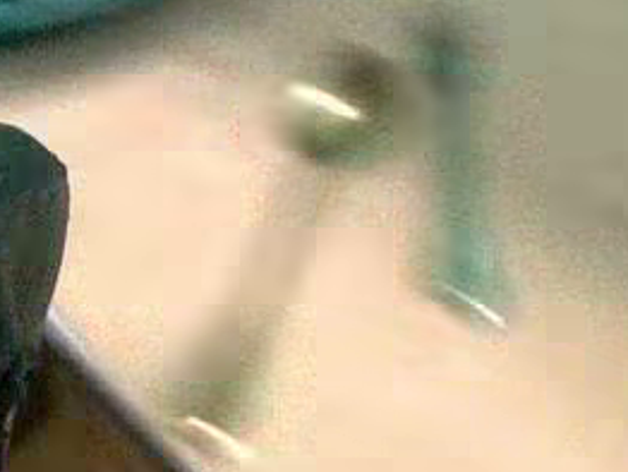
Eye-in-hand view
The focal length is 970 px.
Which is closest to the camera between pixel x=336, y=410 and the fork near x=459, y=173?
Pixel x=336, y=410
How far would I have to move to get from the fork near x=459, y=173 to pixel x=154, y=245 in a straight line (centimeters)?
11 cm
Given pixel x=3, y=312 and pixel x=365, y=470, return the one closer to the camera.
Pixel x=3, y=312
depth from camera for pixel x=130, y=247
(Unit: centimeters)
31 cm
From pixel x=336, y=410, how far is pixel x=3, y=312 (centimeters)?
19 cm
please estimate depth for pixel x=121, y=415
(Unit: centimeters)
27 cm
